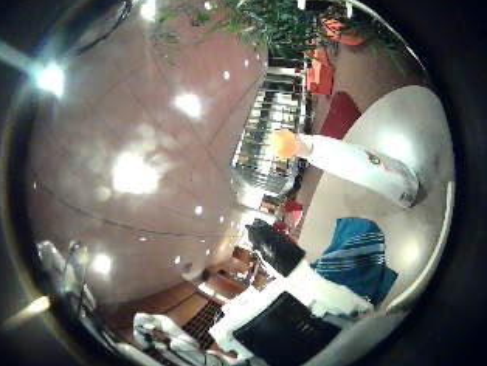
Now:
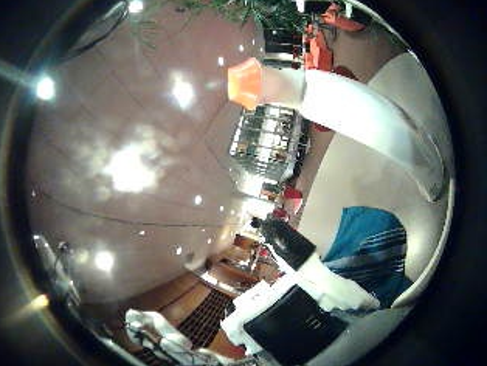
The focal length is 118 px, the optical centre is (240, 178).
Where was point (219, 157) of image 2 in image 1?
[221, 168]
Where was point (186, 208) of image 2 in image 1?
[187, 218]
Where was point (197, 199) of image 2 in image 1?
[198, 209]
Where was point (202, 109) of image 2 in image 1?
[206, 121]
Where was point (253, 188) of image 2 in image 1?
[253, 200]
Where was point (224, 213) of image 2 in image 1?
[223, 224]
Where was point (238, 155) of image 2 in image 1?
[239, 168]
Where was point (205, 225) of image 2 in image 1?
[204, 236]
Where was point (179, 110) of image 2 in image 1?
[183, 121]
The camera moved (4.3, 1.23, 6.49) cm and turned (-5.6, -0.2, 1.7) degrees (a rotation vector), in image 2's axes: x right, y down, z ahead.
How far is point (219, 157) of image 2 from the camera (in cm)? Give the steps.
Same point in image 1: (221, 168)
Lens distortion: small
Corrected for the turn = (221, 168) rotated by (5.6, 0.2, -1.7) degrees = (221, 157)
Disparity in x = 221 - 219 = 2 px, too small to triangulate
Depth by eye: about 372.7 cm
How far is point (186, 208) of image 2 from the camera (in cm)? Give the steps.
Same point in image 1: (187, 218)
Lens distortion: small
Corrected for the turn = (187, 218) rotated by (5.6, 0.2, -1.7) degrees = (190, 207)
Disparity in x = 190 - 186 = 4 px, too small to triangulate
Depth by eye: about 295.4 cm
